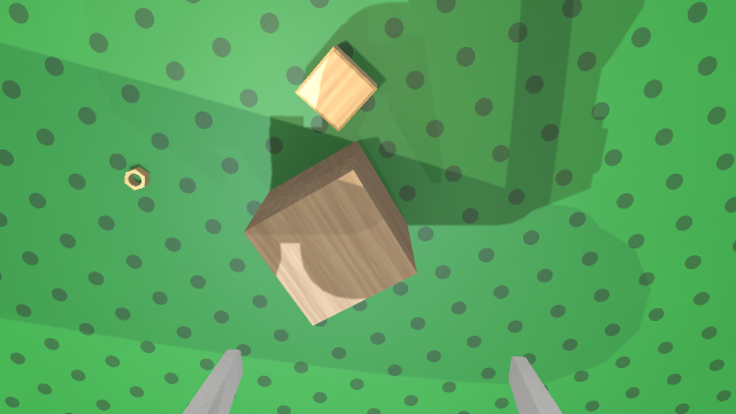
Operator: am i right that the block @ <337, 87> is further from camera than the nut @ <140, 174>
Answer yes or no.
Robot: No
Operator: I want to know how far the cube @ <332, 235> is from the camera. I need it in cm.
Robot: 18.6 centimeters or so.
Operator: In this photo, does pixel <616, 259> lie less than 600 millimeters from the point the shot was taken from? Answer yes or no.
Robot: Yes
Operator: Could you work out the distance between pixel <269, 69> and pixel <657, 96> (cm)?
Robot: 18.3 centimeters
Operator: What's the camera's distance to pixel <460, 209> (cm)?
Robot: Around 23.7 centimeters.
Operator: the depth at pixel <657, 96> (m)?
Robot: About 0.216 meters.
